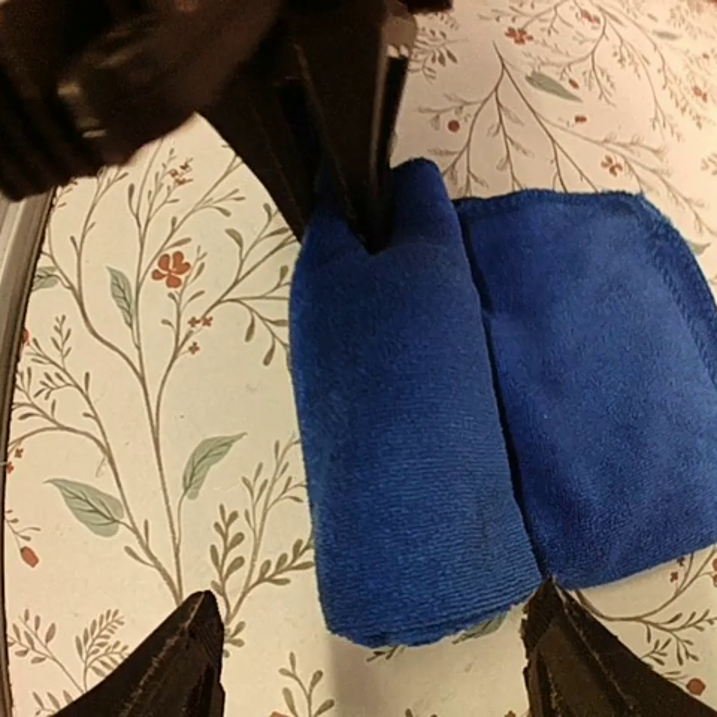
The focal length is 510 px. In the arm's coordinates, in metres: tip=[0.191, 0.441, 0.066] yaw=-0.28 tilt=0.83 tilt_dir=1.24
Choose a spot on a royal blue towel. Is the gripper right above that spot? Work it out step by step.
Royal blue towel: at (420, 541)
Where the gripper would land: (373, 611)
Offset right in the image ≈ 0.010 m
Offset up in the image ≈ 0.014 m
Image right, in the arm's axes = (cos(yaw), sin(yaw)) = (cos(-0.28), sin(-0.28)) = (0.961, -0.276)
Image up, in the arm's axes = (-sin(yaw), cos(yaw)) = (0.276, 0.961)
Move = offset right · image right + offset up · image up = 0.010 · (0.961, -0.276) + 0.014 · (0.276, 0.961) = (0.013, 0.011) m
Goal = tip + move = (0.191, 0.441) + (0.013, 0.011) = (0.204, 0.452) m
Length of the move = √(0.013² + 0.011²) = 0.017 m
Lined up (within 0.02 m)? 0.017 < 0.02, so yes
